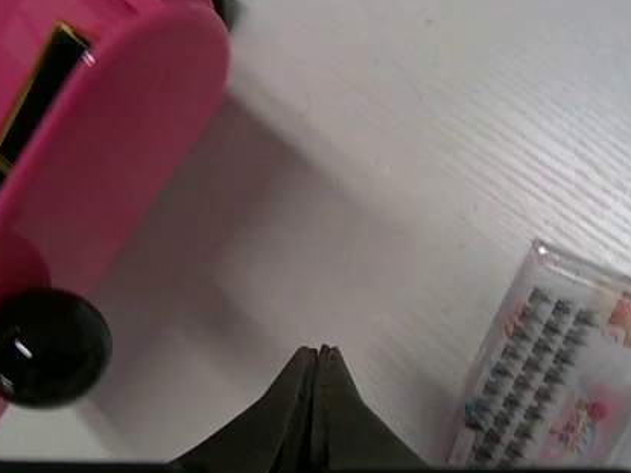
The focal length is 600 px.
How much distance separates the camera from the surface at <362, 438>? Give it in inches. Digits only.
3.4
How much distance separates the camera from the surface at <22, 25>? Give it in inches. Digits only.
6.5
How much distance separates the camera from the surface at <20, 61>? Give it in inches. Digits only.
6.5
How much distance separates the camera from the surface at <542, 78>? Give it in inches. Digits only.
9.2
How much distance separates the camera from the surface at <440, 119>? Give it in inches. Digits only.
9.8
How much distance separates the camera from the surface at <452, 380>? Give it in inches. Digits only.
9.2
